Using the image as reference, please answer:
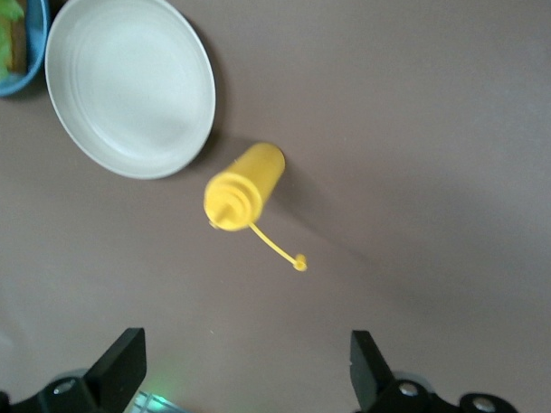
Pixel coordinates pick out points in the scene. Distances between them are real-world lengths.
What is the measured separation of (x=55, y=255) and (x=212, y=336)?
0.874ft

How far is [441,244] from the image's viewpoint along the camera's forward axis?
0.41 metres

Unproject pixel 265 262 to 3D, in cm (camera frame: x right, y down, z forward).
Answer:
(-1.3, 7.5, 46.4)

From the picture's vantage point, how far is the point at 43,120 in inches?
17.32

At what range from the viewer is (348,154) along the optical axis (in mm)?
392

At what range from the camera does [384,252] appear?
0.43m

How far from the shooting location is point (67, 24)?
0.37m

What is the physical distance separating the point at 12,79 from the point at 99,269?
0.889 feet

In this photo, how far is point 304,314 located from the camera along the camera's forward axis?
0.49 m

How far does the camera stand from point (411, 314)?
45.8 cm

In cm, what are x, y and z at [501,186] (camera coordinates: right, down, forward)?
(24.6, -2.2, 37.8)

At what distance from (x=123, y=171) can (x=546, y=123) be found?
46.5 centimetres

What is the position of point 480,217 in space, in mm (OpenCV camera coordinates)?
(233, 12, 394)

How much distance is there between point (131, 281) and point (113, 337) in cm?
12.8

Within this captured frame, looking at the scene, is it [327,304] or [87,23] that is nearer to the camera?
[87,23]

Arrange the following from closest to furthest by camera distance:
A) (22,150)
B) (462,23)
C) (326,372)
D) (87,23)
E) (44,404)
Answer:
(44,404) → (462,23) → (87,23) → (22,150) → (326,372)

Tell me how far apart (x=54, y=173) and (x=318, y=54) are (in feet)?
1.23

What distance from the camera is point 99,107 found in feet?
1.36

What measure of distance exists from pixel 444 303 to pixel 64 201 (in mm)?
527

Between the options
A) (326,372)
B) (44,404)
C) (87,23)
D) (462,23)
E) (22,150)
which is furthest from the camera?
(326,372)

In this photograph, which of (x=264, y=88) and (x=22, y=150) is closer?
(x=264, y=88)

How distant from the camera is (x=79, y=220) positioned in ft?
1.61

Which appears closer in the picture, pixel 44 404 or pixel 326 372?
pixel 44 404
